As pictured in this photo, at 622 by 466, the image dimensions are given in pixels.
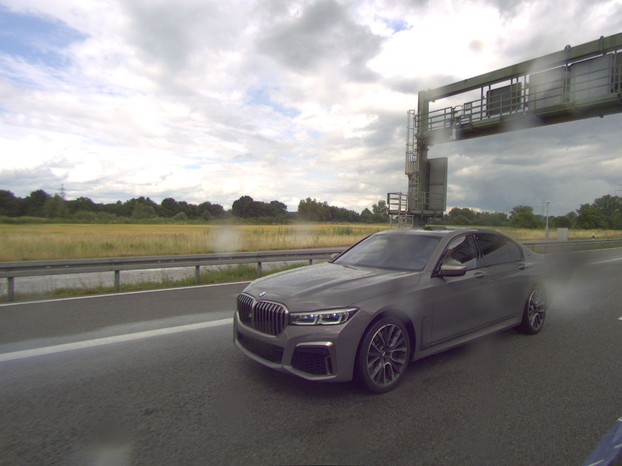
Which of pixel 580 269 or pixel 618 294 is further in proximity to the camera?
pixel 580 269

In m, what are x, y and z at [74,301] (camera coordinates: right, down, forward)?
(-4.57, 1.28, 7.61)

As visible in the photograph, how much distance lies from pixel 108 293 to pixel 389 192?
57.1 feet

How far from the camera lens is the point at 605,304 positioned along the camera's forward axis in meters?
7.42

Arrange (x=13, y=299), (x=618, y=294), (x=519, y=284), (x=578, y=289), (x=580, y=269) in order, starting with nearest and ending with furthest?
(x=519, y=284) → (x=13, y=299) → (x=618, y=294) → (x=578, y=289) → (x=580, y=269)

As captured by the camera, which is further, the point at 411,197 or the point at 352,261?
the point at 411,197

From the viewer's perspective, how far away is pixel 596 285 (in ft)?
32.4

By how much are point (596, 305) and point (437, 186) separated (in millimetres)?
15688

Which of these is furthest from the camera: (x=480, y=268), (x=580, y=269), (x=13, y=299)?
(x=580, y=269)

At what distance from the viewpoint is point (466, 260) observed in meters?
4.94

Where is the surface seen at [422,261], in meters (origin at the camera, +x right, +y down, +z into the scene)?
(1.39, 0.34, 4.74)

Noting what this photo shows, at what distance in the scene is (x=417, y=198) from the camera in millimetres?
22631

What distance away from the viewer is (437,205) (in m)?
21.7

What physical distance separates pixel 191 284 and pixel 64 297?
9.05ft

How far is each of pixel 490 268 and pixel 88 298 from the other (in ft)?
24.4

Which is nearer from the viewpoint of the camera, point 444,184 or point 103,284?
point 103,284

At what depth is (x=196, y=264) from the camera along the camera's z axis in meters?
10.6

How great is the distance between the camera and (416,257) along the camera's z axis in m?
5.71

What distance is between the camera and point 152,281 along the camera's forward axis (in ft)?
36.5

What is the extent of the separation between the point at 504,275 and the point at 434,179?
18.7 meters

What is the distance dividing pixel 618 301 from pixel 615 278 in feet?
15.2

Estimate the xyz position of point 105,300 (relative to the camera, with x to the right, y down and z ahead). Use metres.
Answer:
(-4.00, 1.27, 7.65)

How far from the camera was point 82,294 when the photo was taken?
838 centimetres
